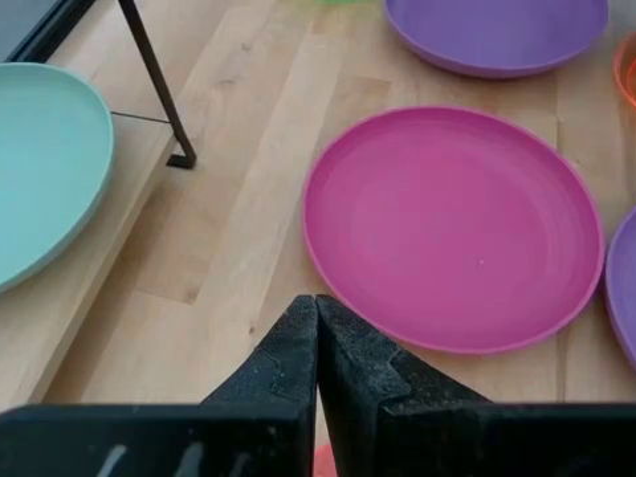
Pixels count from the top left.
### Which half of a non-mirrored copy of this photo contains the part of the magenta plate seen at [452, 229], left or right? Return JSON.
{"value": "right"}

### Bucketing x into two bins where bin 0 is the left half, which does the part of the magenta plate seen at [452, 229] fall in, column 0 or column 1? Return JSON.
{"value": "column 1"}

